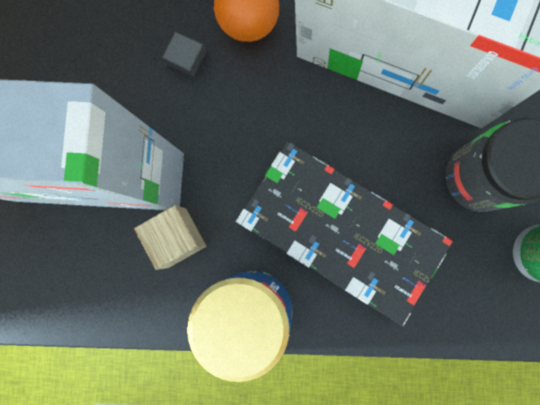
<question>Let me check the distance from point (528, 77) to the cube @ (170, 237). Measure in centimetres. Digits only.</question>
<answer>30.8</answer>
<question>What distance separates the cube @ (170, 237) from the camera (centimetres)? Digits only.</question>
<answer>42.9</answer>
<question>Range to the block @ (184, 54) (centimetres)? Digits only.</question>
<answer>46.7</answer>
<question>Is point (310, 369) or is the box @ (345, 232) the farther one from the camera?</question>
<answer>point (310, 369)</answer>
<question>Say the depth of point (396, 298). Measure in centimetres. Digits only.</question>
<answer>41.4</answer>
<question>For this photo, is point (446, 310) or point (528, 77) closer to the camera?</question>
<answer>point (528, 77)</answer>
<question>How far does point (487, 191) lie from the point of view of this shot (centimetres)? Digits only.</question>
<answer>37.2</answer>
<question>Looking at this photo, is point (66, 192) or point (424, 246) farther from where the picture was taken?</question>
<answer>point (424, 246)</answer>
